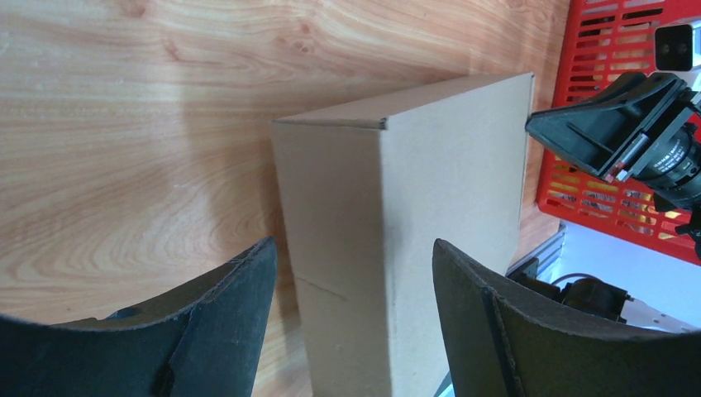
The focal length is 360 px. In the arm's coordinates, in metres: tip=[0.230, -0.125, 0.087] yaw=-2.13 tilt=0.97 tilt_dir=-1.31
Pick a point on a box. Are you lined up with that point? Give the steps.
Box: at (400, 161)
Where the gripper would land if it went straight down: (306, 226)
Offset right in the image ≈ 0.021 m
Offset up in the image ≈ 0.034 m
Image right, in the arm's axes = (cos(yaw), sin(yaw)) = (cos(-2.13), sin(-2.13)) = (-0.531, -0.848)
Image up, in the arm's axes = (-sin(yaw), cos(yaw)) = (0.848, -0.531)
Move = offset right · image right + offset up · image up = 0.021 · (-0.531, -0.848) + 0.034 · (0.848, -0.531) = (0.018, -0.036) m
Target = tip + move = (0.230, -0.125) + (0.018, -0.036) = (0.248, -0.161) m
Length of the move = √(0.018² + (-0.036)²) = 0.040 m
Lined up (within 0.02 m)? 0.040 ≥ 0.02, so no
